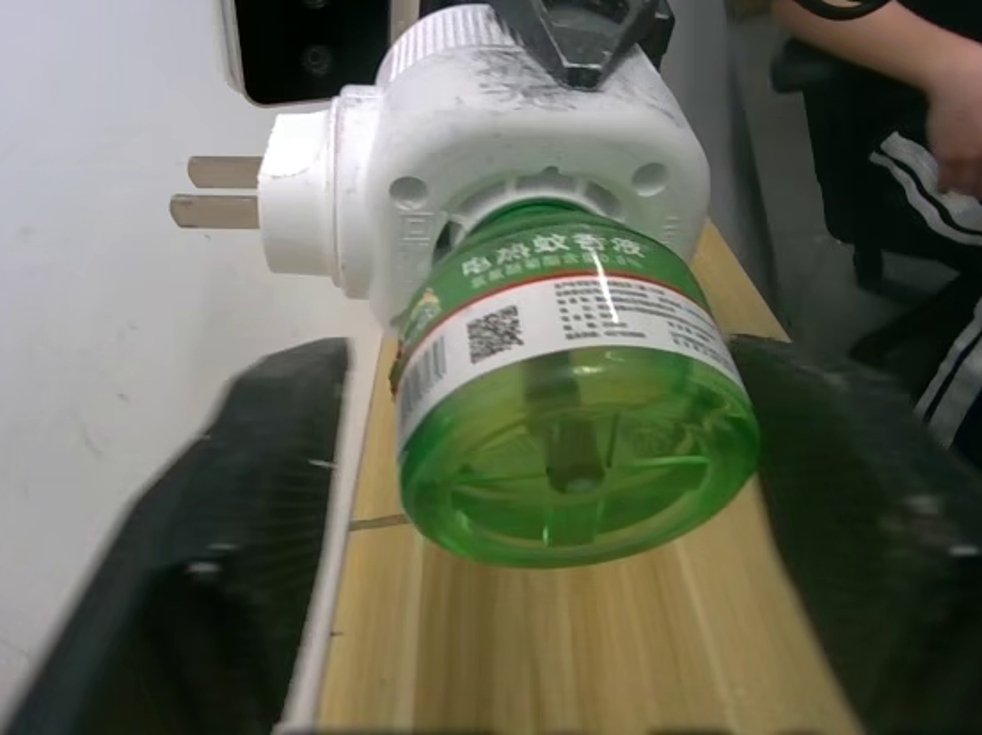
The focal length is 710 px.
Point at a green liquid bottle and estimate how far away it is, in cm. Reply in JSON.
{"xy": [576, 423], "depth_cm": 7.4}
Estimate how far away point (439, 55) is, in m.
0.108
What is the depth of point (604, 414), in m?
0.073
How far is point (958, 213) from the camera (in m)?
0.769
